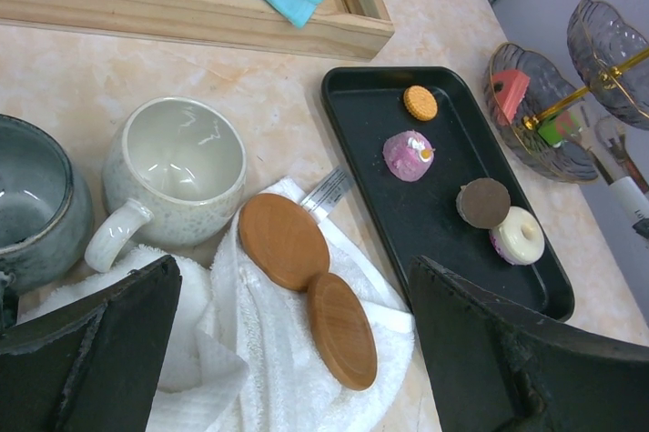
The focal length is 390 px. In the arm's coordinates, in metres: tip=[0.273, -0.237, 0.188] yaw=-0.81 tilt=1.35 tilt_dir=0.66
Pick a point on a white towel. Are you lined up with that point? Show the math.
White towel: pixel (239, 326)
Going straight down, the gripper lands at: (220, 316)
Error right in the image ≈ 0.009 m
Error up in the image ≈ -0.008 m
Image right, in the arm's axes = (cos(yaw), sin(yaw)) = (cos(-0.81), sin(-0.81)) = (0.689, -0.724)
Image up, in the arm's axes = (-sin(yaw), cos(yaw)) = (0.724, 0.689)
Move = error right × image right + error up × image up = 0.009 × (0.689, -0.724) + (-0.008) × (0.724, 0.689) = (0.000, -0.012) m
New position = tip + move = (0.273, -0.237) + (0.000, -0.012) = (0.273, -0.249) m
Length of the move = √(0.000² + (-0.012)²) = 0.012 m
Lined up (within 0.02 m)? 0.012 < 0.02, so yes
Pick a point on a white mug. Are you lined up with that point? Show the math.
White mug: pixel (175, 163)
Going straight down, the gripper lands at: (220, 316)
Error right in the image ≈ -0.036 m
Error up in the image ≈ 0.127 m
Image right, in the arm's axes = (cos(yaw), sin(yaw)) = (cos(-0.81), sin(-0.81)) = (0.689, -0.724)
Image up, in the arm's axes = (-sin(yaw), cos(yaw)) = (0.724, 0.689)
Move = error right × image right + error up × image up = -0.036 × (0.689, -0.724) + 0.127 × (0.724, 0.689) = (0.067, 0.114) m
New position = tip + move = (0.273, -0.237) + (0.067, 0.114) = (0.340, -0.123) m
Length of the move = √(0.067² + 0.114²) = 0.132 m
Lined up (within 0.02 m)? 0.132 ≥ 0.02, so no
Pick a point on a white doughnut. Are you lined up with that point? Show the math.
White doughnut: pixel (518, 234)
Going straight down, the gripper lands at: (220, 316)
Error right in the image ≈ 0.343 m
Error up in the image ≈ 0.127 m
Image right, in the arm's axes = (cos(yaw), sin(yaw)) = (cos(-0.81), sin(-0.81)) = (0.689, -0.724)
Image up, in the arm's axes = (-sin(yaw), cos(yaw)) = (0.724, 0.689)
Move = error right × image right + error up × image up = 0.343 × (0.689, -0.724) + 0.127 × (0.724, 0.689) = (0.328, -0.161) m
New position = tip + move = (0.273, -0.237) + (0.328, -0.161) = (0.601, -0.398) m
Length of the move = √(0.328² + (-0.161)²) = 0.365 m
Lined up (within 0.02 m)? 0.365 ≥ 0.02, so no
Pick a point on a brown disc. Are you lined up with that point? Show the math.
Brown disc: pixel (344, 340)
Going straight down, the gripper lands at: (220, 316)
Error right in the image ≈ 0.098 m
Error up in the image ≈ -0.005 m
Image right, in the arm's axes = (cos(yaw), sin(yaw)) = (cos(-0.81), sin(-0.81)) = (0.689, -0.724)
Image up, in the arm's axes = (-sin(yaw), cos(yaw)) = (0.724, 0.689)
Move = error right × image right + error up × image up = 0.098 × (0.689, -0.724) + (-0.005) × (0.724, 0.689) = (0.064, -0.074) m
New position = tip + move = (0.273, -0.237) + (0.064, -0.074) = (0.337, -0.311) m
Length of the move = √(0.064² + (-0.074)²) = 0.098 m
Lined up (within 0.02 m)? 0.098 ≥ 0.02, so no
